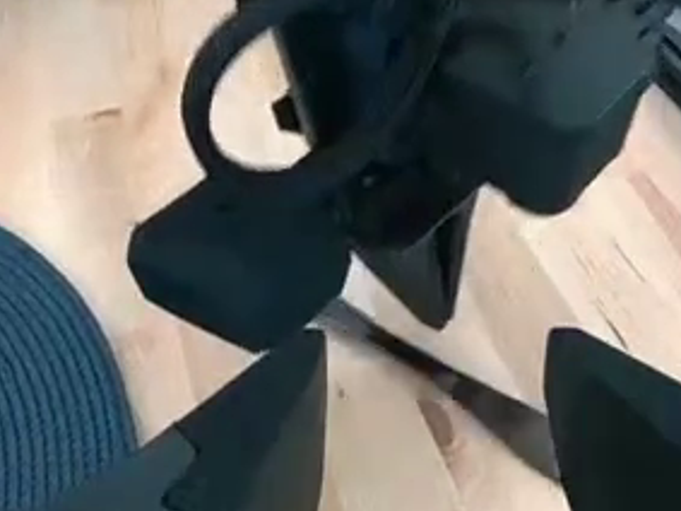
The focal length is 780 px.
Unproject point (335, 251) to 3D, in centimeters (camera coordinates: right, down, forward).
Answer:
(-0.1, -0.1, 21.5)

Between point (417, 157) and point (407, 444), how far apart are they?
5.41 inches

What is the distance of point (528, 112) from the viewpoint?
197 mm

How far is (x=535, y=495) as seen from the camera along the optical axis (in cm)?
30.8

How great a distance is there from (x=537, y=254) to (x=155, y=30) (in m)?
0.286

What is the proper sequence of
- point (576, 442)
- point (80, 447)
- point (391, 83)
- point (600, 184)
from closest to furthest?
1. point (576, 442)
2. point (391, 83)
3. point (80, 447)
4. point (600, 184)

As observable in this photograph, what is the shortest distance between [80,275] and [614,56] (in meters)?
0.268

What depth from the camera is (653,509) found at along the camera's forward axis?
0.076m

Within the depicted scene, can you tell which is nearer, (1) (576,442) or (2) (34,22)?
(1) (576,442)

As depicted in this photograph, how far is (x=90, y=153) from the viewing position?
16.81 inches

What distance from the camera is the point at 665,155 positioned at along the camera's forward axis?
43.4 centimetres

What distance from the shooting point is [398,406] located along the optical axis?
1.087 ft

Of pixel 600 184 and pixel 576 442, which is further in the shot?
pixel 600 184

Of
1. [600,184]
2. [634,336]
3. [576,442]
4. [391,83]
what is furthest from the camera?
[600,184]

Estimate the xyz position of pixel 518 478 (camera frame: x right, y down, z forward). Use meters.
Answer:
(0.071, 0.088, 0.312)

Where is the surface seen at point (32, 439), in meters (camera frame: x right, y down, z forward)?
(-0.122, 0.073, 0.316)

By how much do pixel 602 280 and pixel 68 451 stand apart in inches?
9.89

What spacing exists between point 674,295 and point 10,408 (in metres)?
0.303

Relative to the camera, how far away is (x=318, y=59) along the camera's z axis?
0.217 meters

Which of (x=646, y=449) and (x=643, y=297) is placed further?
(x=643, y=297)

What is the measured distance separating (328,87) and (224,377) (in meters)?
0.160

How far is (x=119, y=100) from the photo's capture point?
1.497 ft

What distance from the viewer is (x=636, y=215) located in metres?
0.404
